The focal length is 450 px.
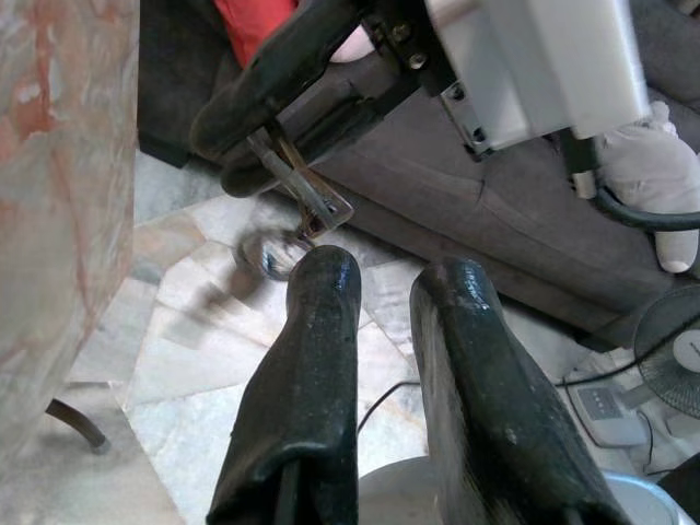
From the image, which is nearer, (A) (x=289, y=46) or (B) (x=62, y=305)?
(A) (x=289, y=46)

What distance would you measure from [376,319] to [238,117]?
1.057 m

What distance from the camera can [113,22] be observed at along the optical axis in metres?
0.384

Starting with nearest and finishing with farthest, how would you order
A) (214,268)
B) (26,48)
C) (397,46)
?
(397,46) < (26,48) < (214,268)

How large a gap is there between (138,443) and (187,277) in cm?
37.4

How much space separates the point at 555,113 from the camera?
0.089 metres

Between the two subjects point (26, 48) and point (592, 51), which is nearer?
point (592, 51)

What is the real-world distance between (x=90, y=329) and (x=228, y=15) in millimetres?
638

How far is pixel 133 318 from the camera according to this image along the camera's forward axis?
880 mm

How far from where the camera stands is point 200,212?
113.7cm

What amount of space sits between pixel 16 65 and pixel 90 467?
64.9cm

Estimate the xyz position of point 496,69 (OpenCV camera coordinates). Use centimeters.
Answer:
(2.9, -3.9, 8.7)

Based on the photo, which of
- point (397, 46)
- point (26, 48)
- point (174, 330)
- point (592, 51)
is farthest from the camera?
point (174, 330)

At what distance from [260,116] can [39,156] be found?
29.5 centimetres

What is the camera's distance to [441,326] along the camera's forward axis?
76 millimetres

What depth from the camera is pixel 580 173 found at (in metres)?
0.111

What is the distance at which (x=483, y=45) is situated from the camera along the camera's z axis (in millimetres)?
85

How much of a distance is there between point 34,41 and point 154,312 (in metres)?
0.698

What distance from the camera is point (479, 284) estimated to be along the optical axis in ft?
0.301

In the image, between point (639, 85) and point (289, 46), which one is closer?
point (639, 85)

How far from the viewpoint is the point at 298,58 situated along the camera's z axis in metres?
0.131

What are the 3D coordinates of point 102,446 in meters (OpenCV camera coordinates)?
(-0.415, 0.302, 0.720)

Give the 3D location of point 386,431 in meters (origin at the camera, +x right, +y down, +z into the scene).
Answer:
(0.076, 0.375, 0.981)
